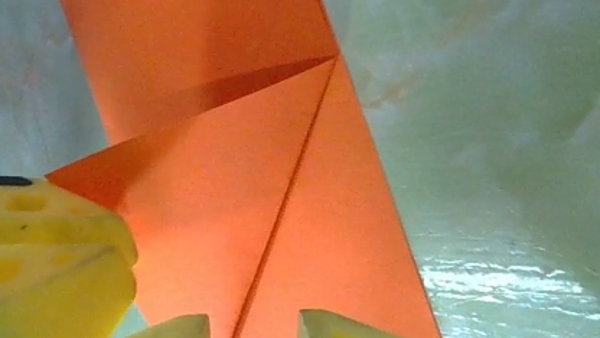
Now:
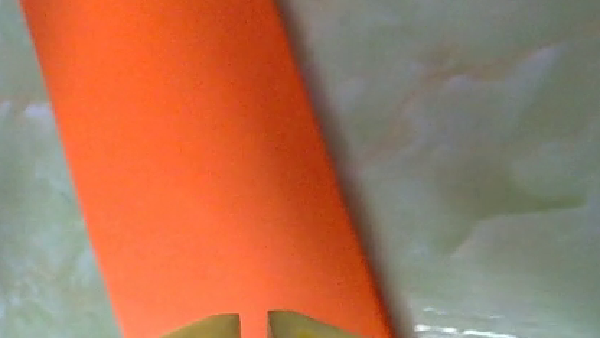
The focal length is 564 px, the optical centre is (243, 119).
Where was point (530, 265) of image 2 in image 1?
out of view
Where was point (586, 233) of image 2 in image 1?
out of view
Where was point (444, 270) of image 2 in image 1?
[557, 162]
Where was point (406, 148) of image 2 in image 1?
[500, 13]
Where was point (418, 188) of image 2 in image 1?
[519, 62]
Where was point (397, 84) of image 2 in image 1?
out of view
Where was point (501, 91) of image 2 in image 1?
out of view
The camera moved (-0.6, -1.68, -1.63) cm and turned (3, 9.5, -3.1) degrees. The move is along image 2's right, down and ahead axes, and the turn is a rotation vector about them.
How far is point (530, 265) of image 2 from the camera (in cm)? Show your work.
Same point in image 1: out of view, so can't triangulate
Depth ≈ 10.7 cm
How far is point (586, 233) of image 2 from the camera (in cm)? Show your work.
Same point in image 1: out of view, so can't triangulate
Depth ≈ 10.0 cm
